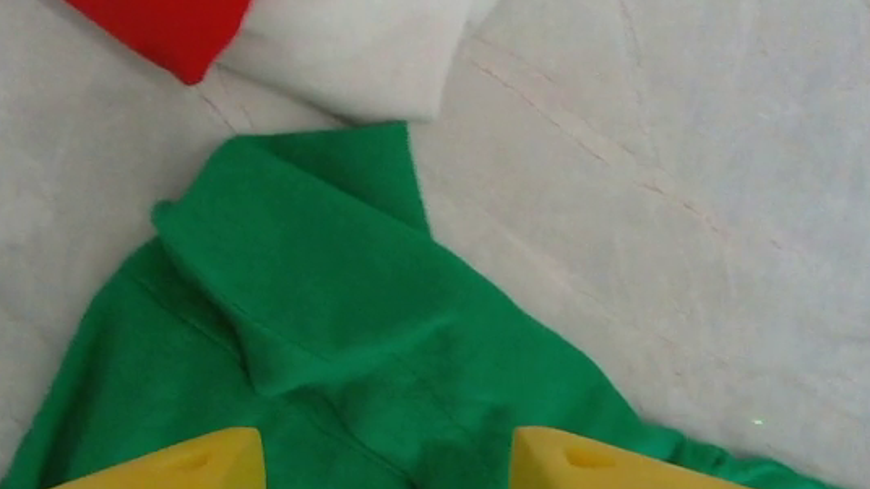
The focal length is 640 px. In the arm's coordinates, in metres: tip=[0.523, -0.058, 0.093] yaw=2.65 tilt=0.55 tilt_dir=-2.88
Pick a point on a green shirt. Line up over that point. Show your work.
Green shirt: pixel (361, 364)
Spot straight below the gripper: (286, 359)
Error right in the image ≈ 0.019 m
Error up in the image ≈ -0.004 m
Image right, in the arm's axes = (cos(yaw), sin(yaw)) = (cos(2.65), sin(2.65)) = (-0.882, 0.472)
Image up, in the arm's axes = (-sin(yaw), cos(yaw)) = (-0.472, -0.882)
Move = error right × image right + error up × image up = 0.019 × (-0.882, 0.472) + (-0.004) × (-0.472, -0.882) = (-0.015, 0.012) m
Target = tip + move = (0.523, -0.058) + (-0.015, 0.012) = (0.508, -0.046) m
Length of the move = √((-0.015)² + 0.012²) = 0.019 m
Lined up before the move (within 0.02 m)? 0.019 < 0.02, so yes
